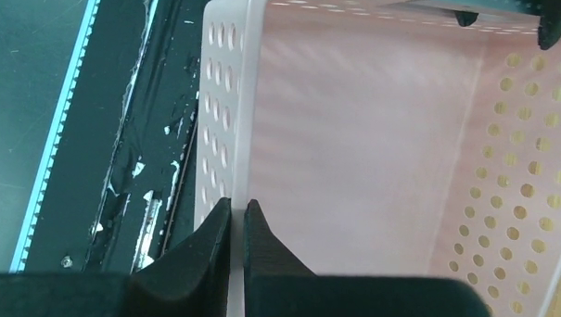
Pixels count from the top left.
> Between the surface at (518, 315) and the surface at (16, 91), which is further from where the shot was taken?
the surface at (16, 91)
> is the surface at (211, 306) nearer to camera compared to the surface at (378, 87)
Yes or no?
yes
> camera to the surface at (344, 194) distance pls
25 cm
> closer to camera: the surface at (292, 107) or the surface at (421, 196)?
the surface at (292, 107)
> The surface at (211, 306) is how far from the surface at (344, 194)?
19 cm
